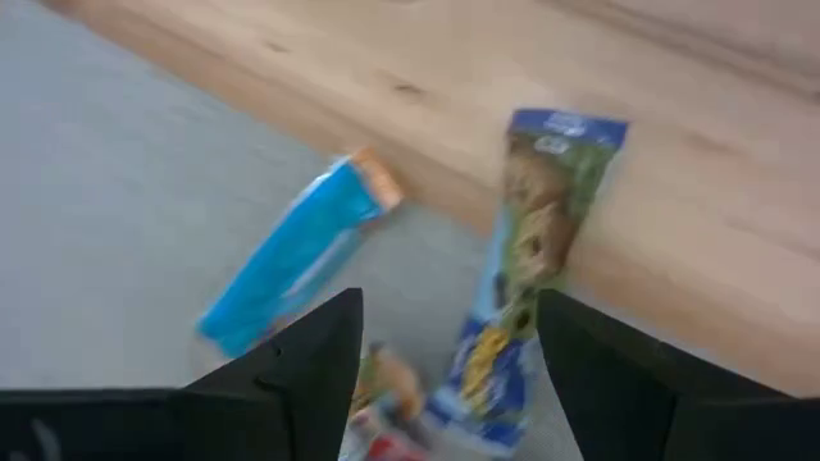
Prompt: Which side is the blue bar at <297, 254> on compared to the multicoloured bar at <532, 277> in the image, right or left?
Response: Left

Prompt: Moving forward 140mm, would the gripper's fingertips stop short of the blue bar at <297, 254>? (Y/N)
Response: N

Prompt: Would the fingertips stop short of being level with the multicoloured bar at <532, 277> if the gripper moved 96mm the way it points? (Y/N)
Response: N

